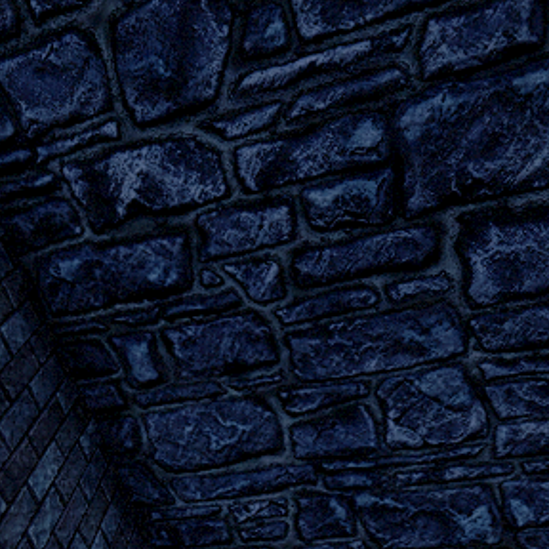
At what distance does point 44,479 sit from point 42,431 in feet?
0.88

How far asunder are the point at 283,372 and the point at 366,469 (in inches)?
34.4

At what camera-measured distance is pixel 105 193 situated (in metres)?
3.21

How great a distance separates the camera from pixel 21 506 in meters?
2.97

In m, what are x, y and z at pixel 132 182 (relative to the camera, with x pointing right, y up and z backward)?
(-0.75, 0.47, -3.18)

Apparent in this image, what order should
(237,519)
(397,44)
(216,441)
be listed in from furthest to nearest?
(237,519) → (216,441) → (397,44)

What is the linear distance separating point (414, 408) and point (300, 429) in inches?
27.1

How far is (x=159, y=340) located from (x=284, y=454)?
1.11 meters

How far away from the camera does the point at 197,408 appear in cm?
375

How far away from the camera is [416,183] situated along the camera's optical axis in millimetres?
3056

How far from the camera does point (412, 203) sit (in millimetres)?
3097

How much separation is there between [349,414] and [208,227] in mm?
1405

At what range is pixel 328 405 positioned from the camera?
364 cm

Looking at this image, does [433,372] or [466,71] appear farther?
[433,372]

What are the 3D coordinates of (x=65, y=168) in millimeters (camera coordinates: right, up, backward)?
(-1111, 544, -3177)

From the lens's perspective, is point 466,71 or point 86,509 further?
point 86,509

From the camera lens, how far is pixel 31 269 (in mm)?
3451

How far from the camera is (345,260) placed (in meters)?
3.25

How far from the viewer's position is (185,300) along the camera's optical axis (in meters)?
3.44

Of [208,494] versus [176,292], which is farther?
[208,494]

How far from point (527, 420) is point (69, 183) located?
112 inches

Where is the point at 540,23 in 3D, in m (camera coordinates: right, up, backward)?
(1.04, 0.98, -2.75)

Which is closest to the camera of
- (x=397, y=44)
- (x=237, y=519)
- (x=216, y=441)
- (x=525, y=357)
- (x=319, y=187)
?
(x=397, y=44)
